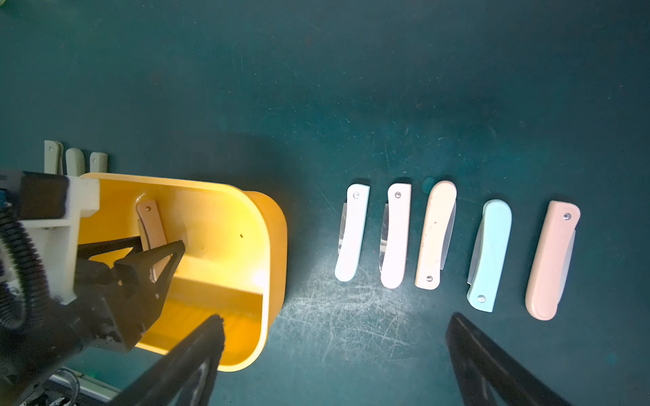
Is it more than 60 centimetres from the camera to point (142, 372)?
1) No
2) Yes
1) No
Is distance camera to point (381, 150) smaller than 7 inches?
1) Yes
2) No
2) No
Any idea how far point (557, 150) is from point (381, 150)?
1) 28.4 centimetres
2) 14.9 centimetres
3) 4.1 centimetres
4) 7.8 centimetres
2) 14.9 centimetres
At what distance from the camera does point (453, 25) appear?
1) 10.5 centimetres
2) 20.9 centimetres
2) 20.9 centimetres
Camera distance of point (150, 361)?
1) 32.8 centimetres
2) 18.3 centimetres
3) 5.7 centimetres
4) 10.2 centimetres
1) 32.8 centimetres
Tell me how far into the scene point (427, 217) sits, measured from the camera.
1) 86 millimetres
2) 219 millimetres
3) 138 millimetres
2) 219 millimetres
